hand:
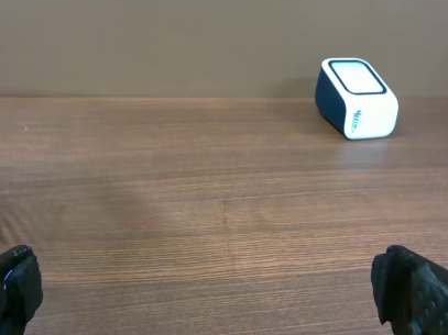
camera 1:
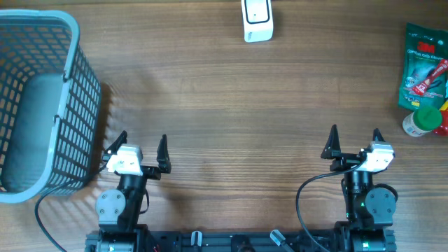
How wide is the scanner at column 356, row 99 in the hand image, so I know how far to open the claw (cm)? around 11.9 cm
